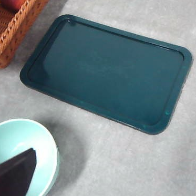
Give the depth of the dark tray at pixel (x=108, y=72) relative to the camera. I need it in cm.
It's roughly 40.8 cm from the lens.
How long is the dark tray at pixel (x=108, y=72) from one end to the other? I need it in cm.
Roughly 27.5 cm.
